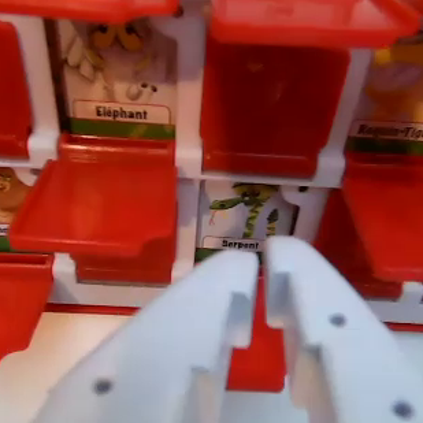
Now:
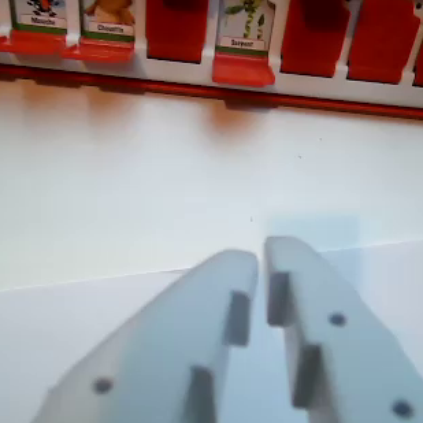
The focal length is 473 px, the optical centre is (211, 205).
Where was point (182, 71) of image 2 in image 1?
[139, 295]
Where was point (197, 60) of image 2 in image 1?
[166, 278]
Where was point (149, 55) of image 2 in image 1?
[80, 279]
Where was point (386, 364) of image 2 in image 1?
on the gripper
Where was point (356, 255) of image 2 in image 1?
out of view
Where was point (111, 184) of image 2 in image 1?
out of view
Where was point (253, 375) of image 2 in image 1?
out of view
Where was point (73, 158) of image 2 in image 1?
out of view
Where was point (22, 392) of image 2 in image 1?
out of view
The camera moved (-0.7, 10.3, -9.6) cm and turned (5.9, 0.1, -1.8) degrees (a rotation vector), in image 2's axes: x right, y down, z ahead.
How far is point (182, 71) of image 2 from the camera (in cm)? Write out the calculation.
Same point in image 1: (139, 295)
Lens distortion: small
Without the rotation = (139, 295) rotated by (-5.9, -0.1, 1.8) degrees = (133, 344)
Parallax in y = 344 - 71 = 273 px
Pixels from centre = 344 - 205 = 139 px
Depth = (focal length · move down - pixels from centre · move ahead) / parallax = (473 · 10.3 - 139 · (-9.6)) / 273 = (4871.9 - (-1334.4)) / 273 = 6206.3 / 273 = 22.7 cm
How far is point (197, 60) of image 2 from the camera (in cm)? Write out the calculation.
Same point in image 1: (166, 278)
Lens distortion: small
Without the rotation = (166, 278) rotated by (-5.9, -0.1, 1.8) degrees = (161, 327)
Parallax in y = 327 - 60 = 267 px
Pixels from centre = 327 - 205 = 122 px
Depth = (focal length · move down - pixels from centre · move ahead) / parallax = (473 · 10.3 - 122 · (-9.6)) / 267 = (4871.9 - (-1171.2)) / 267 = 6043.1 / 267 = 22.6 cm
